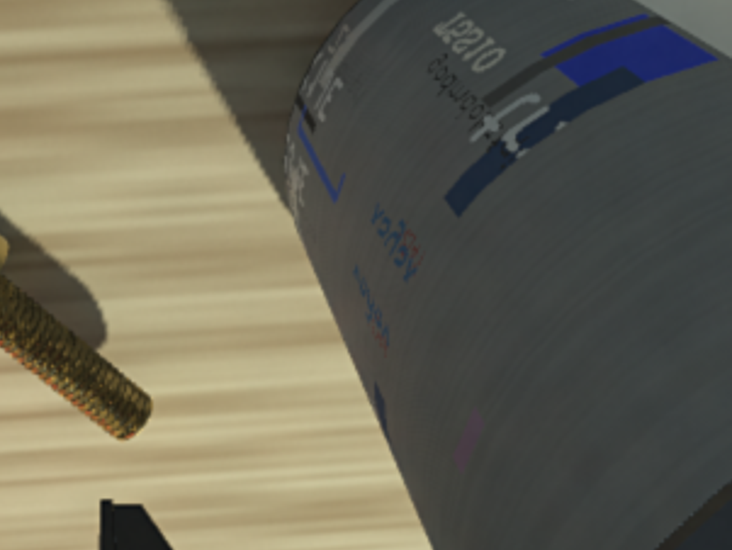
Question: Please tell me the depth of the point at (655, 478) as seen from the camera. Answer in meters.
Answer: Around 0.084m.

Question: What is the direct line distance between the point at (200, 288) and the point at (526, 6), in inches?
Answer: Around 3.1in.

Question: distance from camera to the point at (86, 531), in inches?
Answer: Around 8.2in.

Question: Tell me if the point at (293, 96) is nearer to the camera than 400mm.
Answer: Yes.

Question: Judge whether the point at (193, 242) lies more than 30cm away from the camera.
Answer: No.

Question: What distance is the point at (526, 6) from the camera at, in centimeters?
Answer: Around 13.4cm.

